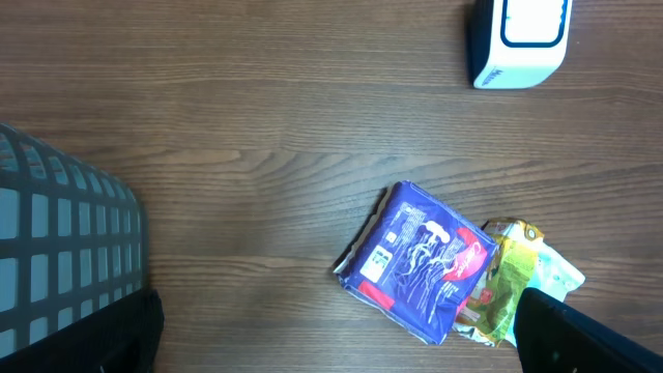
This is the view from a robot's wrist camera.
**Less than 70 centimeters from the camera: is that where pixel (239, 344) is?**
Yes.

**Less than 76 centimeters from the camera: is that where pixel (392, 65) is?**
Yes.

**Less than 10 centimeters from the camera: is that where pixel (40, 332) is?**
No.

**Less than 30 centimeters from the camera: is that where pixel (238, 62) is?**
No.

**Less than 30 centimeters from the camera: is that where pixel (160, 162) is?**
No.

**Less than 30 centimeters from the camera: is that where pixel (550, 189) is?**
No.

